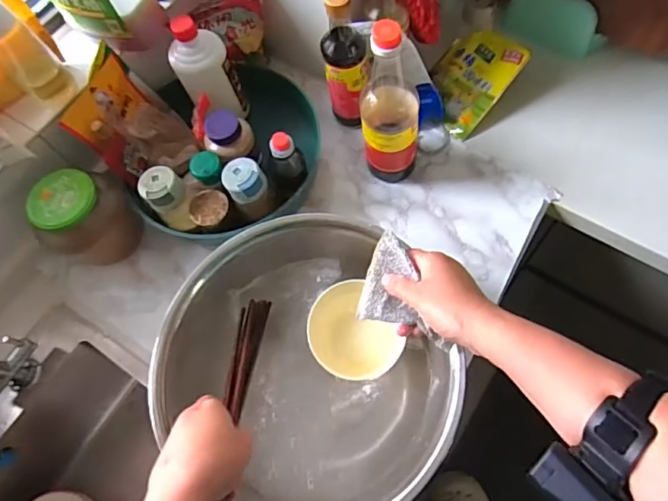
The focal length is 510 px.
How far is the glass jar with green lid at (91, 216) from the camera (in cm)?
69.1
